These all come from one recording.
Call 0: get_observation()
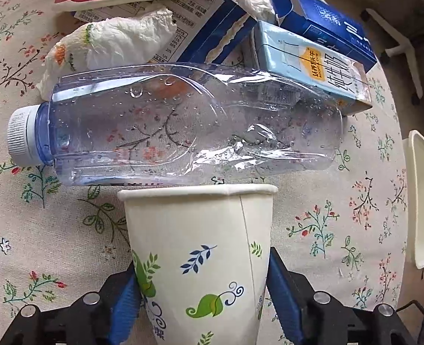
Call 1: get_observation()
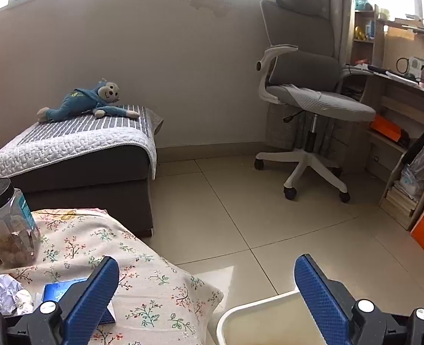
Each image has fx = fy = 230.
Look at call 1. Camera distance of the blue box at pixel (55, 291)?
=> 25 cm
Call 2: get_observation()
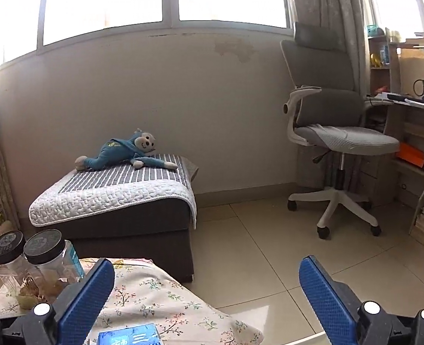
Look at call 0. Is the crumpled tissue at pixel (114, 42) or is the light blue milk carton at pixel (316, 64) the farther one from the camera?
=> the light blue milk carton
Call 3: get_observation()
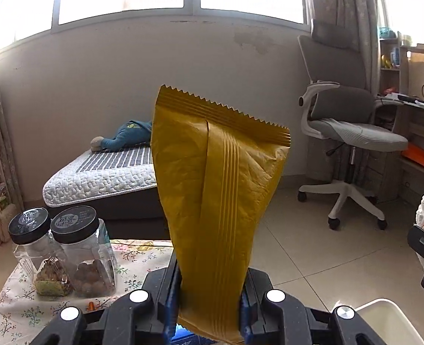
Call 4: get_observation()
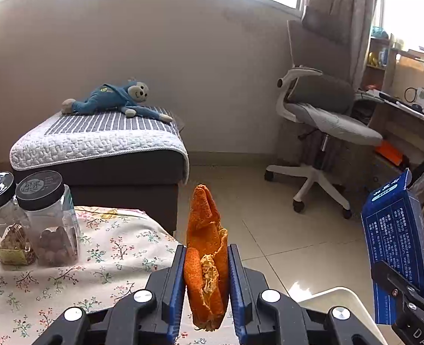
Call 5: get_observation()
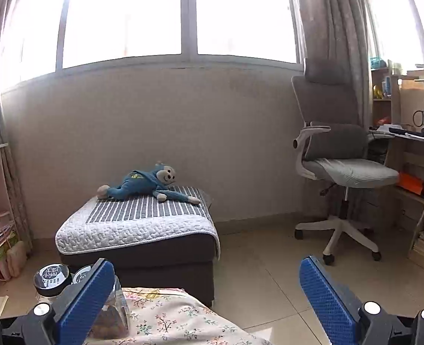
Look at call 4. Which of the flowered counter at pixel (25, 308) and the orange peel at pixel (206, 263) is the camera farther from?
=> the flowered counter
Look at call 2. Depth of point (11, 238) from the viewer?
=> 33 cm
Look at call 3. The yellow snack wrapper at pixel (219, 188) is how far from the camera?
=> 9 cm
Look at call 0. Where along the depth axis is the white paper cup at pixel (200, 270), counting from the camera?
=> 8 cm
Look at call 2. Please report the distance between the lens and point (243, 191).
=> 141 cm
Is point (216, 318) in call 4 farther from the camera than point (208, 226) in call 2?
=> no
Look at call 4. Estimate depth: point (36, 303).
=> 25 cm
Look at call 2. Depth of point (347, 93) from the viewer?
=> 111 cm
